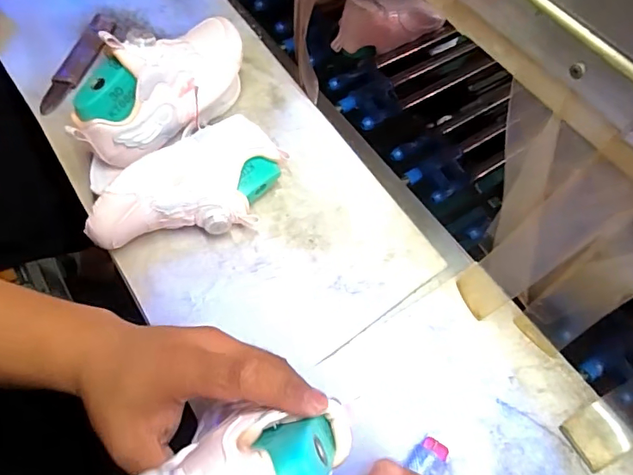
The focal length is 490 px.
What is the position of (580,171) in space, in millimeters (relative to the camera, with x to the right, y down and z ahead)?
(185, -46, 331)

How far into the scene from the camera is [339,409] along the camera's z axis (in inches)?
10.72

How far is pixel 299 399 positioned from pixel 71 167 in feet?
1.371

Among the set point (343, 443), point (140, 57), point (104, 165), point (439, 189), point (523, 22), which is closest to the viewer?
point (343, 443)

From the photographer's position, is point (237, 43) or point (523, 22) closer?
point (523, 22)

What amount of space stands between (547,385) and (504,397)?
42 mm

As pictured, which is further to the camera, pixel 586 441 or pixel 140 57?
pixel 140 57

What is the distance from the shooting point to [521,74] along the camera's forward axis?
13.23 inches

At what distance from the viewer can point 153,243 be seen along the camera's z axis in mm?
477

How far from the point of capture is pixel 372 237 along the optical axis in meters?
0.484

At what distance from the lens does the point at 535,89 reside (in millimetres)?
332

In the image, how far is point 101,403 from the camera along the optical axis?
0.978 ft

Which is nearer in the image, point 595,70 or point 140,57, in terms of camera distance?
point 595,70

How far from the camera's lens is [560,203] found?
0.356m

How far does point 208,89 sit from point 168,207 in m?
0.151

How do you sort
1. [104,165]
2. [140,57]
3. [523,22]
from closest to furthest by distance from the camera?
1. [523,22]
2. [140,57]
3. [104,165]

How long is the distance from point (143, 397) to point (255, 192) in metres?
0.245

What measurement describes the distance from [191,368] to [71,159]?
373mm

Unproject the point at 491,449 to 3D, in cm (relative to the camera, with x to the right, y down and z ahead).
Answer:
(14.4, 17.4, 39.2)

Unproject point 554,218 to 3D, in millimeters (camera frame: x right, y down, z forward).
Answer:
(183, -15, 366)

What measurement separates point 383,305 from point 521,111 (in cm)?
20.7

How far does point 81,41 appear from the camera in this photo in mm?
603

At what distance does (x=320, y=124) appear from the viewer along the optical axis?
56.4cm
